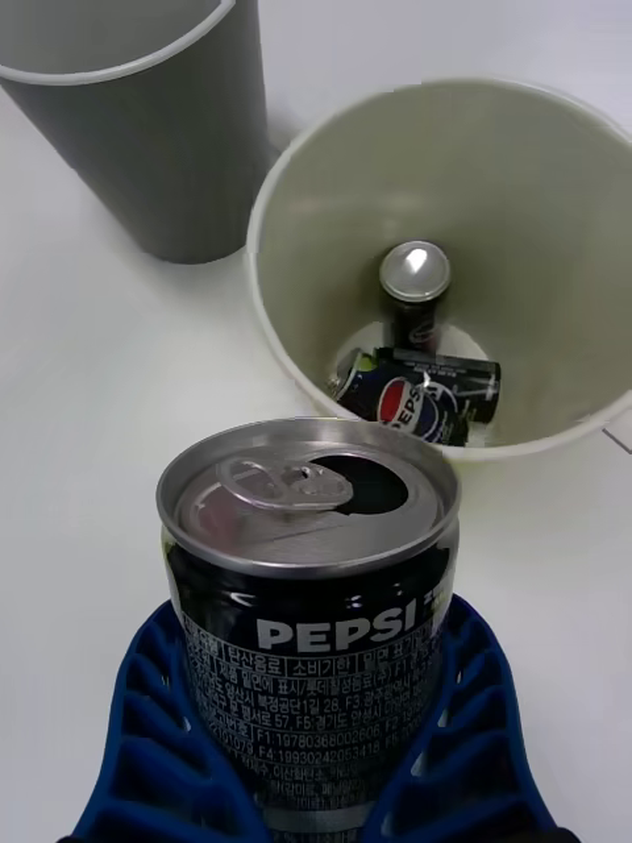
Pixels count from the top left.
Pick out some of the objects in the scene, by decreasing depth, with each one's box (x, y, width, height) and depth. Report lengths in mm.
- gray trash bin: [0, 0, 269, 263], 324 mm
- white trash bin: [248, 80, 384, 381], 323 mm

